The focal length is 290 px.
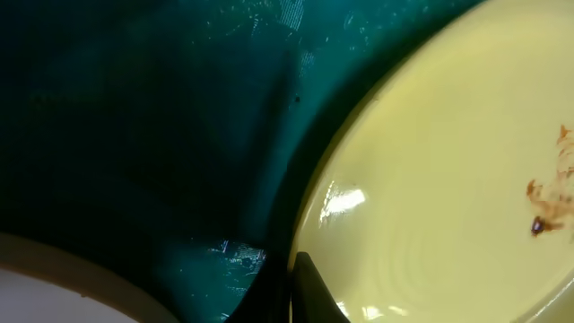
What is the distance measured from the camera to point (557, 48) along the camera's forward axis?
0.301 feet

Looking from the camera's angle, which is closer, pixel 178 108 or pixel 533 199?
pixel 178 108

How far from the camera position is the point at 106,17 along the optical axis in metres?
0.068

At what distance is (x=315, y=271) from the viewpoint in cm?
7.8

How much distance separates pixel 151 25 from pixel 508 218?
0.461 feet

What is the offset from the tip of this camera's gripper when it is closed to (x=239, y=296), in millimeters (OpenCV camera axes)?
(-17, 16, 12)

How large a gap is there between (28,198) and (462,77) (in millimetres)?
130

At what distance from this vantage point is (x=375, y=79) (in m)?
0.086

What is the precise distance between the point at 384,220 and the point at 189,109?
0.072m

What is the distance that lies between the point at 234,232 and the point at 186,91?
0.155 ft

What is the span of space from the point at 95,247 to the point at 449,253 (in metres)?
0.126

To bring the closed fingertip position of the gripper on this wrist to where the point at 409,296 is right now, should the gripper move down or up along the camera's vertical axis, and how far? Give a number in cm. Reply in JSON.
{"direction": "down", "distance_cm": 2.0}

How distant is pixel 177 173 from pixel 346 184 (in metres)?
0.052

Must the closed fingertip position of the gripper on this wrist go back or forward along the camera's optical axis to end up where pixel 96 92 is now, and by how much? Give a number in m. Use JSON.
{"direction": "back", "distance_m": 0.022}

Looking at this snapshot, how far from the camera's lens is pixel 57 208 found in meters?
0.081

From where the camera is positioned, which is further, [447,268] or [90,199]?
[447,268]

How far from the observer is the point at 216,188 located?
9.0 cm

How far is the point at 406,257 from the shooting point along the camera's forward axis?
0.109 m

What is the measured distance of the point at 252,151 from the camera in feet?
0.287

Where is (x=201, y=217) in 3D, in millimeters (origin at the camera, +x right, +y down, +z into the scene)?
(-28, 17, 92)

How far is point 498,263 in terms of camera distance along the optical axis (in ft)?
0.402

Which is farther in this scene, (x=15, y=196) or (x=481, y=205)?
(x=481, y=205)

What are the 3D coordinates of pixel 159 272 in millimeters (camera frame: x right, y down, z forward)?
(-43, 37, 96)

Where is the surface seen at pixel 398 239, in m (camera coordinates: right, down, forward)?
(0.040, 0.028, 0.105)

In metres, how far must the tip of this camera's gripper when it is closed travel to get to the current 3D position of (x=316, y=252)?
0.011
